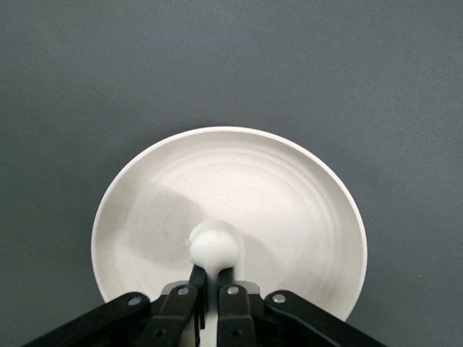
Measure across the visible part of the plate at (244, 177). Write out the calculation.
True size ≈ 18.5 cm
Edges: (98, 208), (363, 229)
Size in the image = sqrt((363 - 98)^2 + (229 - 208)^2) = 266 px
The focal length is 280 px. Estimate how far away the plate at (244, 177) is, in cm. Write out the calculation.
Distance = focal length * true size / size in the image = 280 * 18.5 / 266 = 19.5 cm
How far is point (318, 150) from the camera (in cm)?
21.0
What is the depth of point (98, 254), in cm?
20.5
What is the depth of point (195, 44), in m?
0.196
